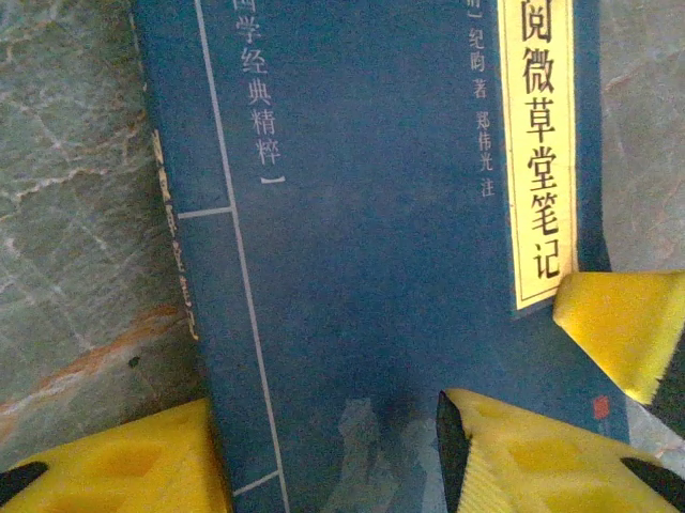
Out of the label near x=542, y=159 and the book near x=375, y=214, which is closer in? The book
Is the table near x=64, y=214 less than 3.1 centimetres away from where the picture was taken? No
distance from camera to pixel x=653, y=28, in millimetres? 157 millimetres
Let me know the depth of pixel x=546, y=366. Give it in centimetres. 13.2 centimetres
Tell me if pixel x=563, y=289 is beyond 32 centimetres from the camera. No
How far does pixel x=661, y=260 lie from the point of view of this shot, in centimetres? 16.9 centimetres
